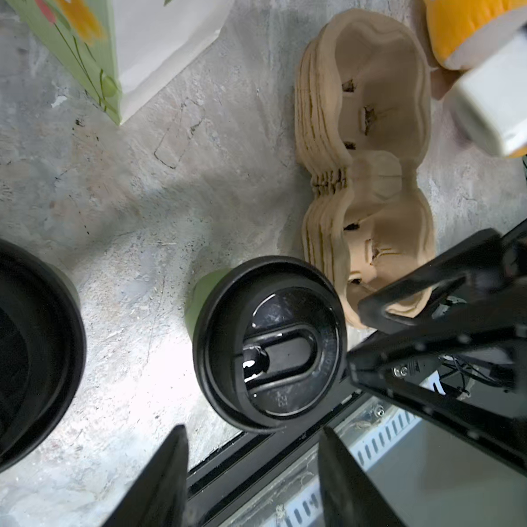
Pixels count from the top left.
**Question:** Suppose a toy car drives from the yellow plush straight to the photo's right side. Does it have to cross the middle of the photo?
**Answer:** No

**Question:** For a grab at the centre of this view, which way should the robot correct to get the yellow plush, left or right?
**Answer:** Right

